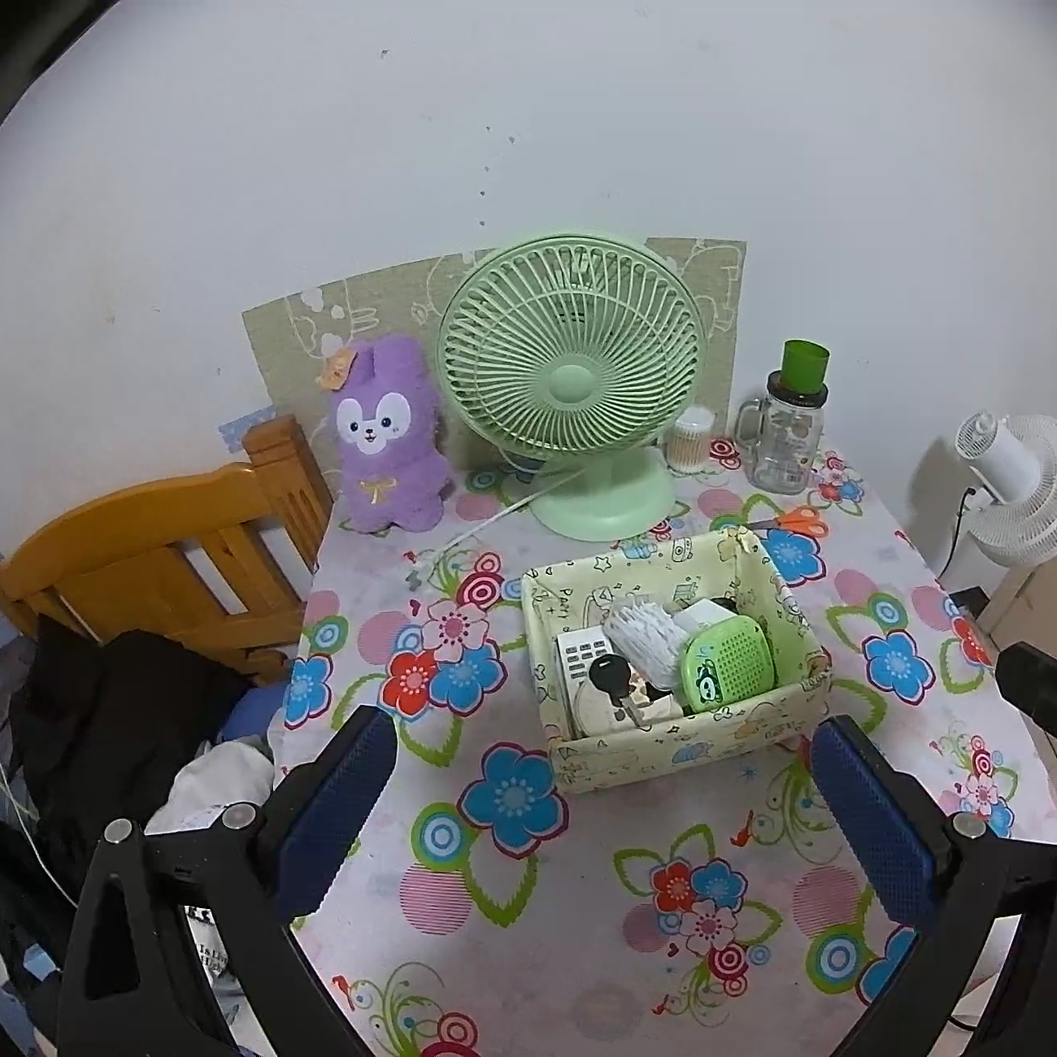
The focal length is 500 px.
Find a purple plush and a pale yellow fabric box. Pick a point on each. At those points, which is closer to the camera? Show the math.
Purple plush: pixel (384, 405), depth ≈ 48.3 cm
Pale yellow fabric box: pixel (565, 596), depth ≈ 40.2 cm
Depths: 40.2 < 48.3
Closer to the camera: pale yellow fabric box
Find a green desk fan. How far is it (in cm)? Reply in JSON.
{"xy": [570, 343], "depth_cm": 33.8}
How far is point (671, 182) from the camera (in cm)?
42.4
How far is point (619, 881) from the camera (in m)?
0.310
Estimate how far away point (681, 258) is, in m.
0.495
